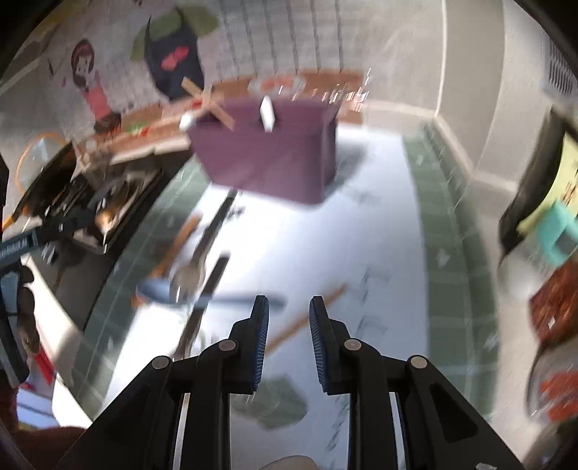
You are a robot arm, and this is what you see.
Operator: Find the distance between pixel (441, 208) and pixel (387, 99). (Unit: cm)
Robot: 23.6 centimeters.
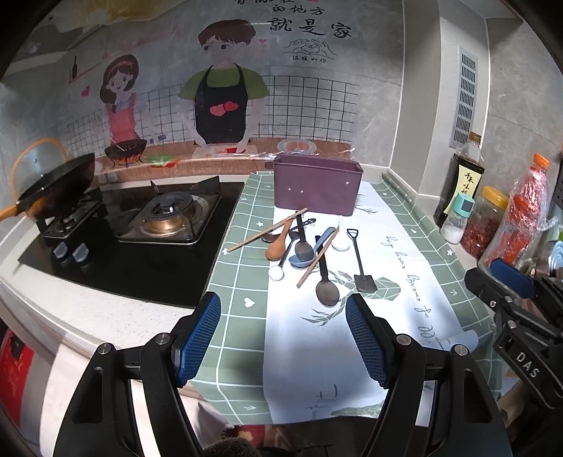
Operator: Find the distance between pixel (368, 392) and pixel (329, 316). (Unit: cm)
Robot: 11.5 centimeters.
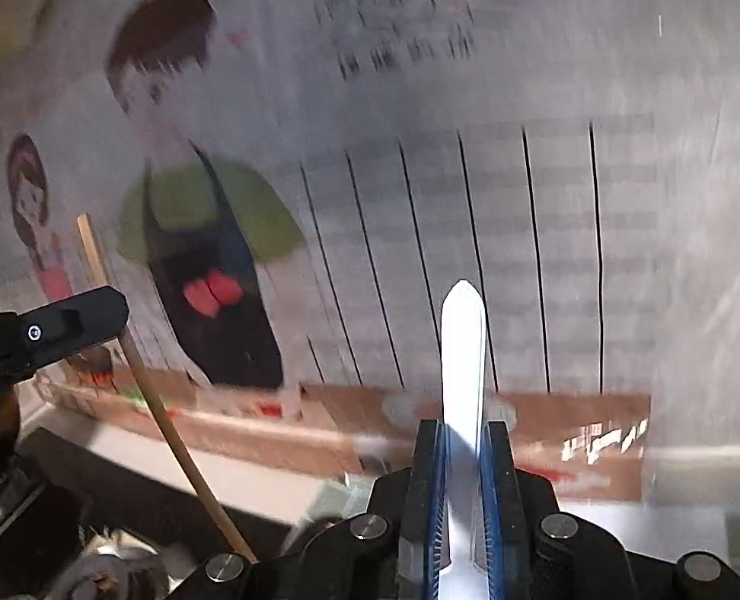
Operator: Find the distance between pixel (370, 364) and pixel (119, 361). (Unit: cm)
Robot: 43.0 centimeters.
